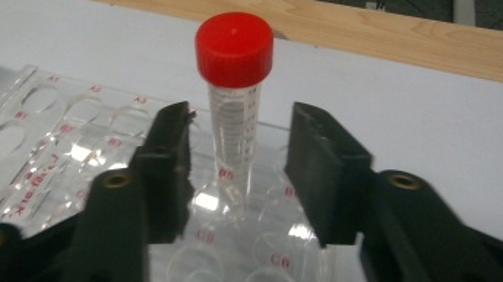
30 mm wide hole, the red screw cap at [233, 35] pass or not
Yes or no? -> yes
i need the depth for the red screw cap at [233, 35] -> 82 mm
